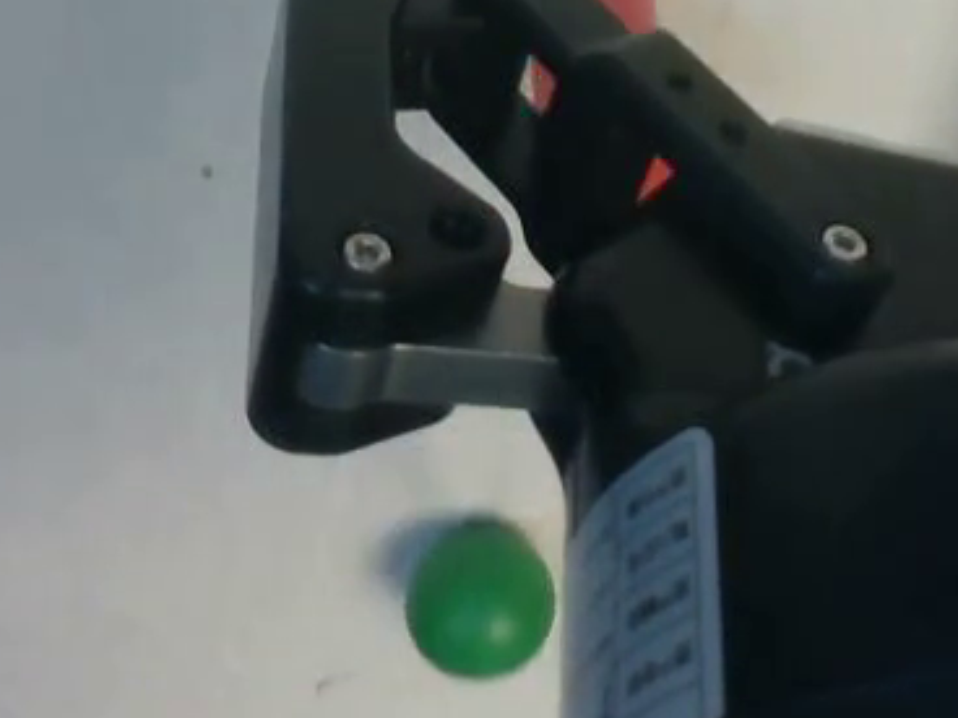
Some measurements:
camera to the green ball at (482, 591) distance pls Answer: 45.5 centimeters.
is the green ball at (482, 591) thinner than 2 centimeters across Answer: No.
